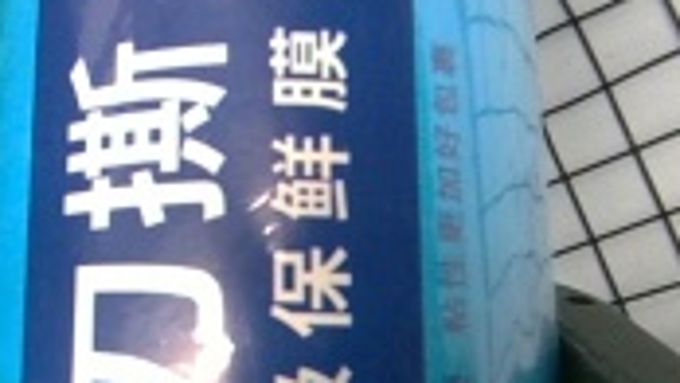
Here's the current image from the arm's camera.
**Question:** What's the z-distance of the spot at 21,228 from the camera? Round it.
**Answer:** 3 in

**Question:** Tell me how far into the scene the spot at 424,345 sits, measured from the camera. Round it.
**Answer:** 3 in

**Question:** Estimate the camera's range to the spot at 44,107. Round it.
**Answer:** 3 in

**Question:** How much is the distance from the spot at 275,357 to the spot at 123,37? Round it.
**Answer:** 1 in

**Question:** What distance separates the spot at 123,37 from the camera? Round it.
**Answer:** 3 in

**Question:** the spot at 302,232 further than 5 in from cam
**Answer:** Nope

